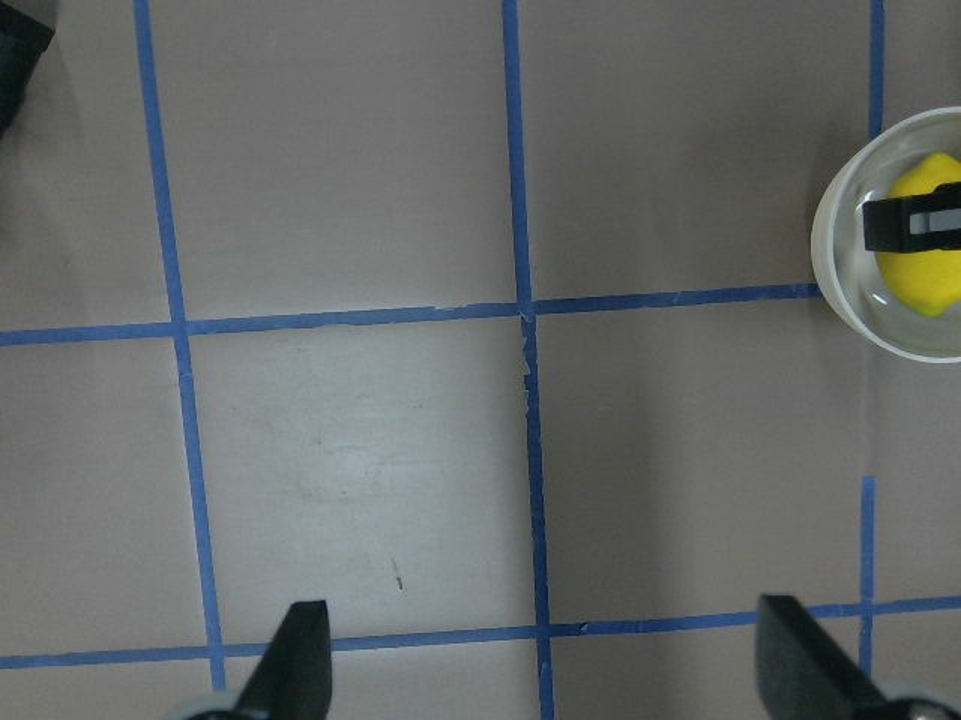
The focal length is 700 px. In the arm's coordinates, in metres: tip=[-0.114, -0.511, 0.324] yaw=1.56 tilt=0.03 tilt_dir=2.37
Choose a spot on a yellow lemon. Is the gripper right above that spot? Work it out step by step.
Yellow lemon: pixel (922, 281)
Where the gripper would land: (495, 403)
Error right in the picture ≈ 0.262 m
Error up in the picture ≈ 0.080 m
Picture right, in the arm's axes = (cos(yaw), sin(yaw)) = (cos(1.56), sin(1.56)) = (0.011, 1.000)
Picture up, in the arm's axes = (-sin(yaw), cos(yaw)) = (-1.000, 0.011)
Move = error right * picture right + error up * picture up = 0.262 * (0.011, 1.000) + 0.080 * (-1.000, 0.011) = (-0.077, 0.263) m
Goal = tip + move = (-0.114, -0.511) + (-0.077, 0.263) = (-0.191, -0.248) m
Distance to move = sqrt((-0.077)^2 + 0.263^2) = 0.274 m
Lined up (within 0.02 m)? 0.274 >= 0.02, so no
